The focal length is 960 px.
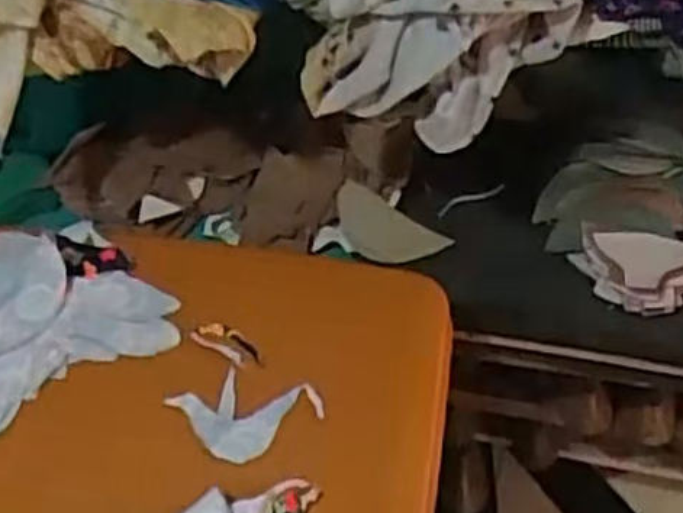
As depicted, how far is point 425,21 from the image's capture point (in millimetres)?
614

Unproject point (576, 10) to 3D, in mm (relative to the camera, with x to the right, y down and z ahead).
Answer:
(152, -159, 600)

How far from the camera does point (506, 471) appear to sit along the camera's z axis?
1.335 metres

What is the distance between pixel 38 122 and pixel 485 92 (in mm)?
515

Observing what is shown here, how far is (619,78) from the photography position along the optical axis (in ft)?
3.127

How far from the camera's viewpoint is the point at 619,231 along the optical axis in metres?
0.784

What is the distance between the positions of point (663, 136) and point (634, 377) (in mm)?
211

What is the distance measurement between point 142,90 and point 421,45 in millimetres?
432

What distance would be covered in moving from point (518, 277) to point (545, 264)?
0.027m

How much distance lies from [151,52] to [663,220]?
433mm

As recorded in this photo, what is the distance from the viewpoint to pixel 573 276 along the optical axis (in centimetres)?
79.9

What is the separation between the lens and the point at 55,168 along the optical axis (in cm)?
93.8

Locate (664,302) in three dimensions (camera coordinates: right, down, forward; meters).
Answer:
(0.258, 0.036, 0.760)

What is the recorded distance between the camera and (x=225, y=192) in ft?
3.007

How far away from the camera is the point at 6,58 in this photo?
71.9 cm

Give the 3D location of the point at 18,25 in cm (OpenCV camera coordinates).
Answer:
(-23.2, -16.8, 70.2)

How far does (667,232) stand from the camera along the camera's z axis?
2.593 feet
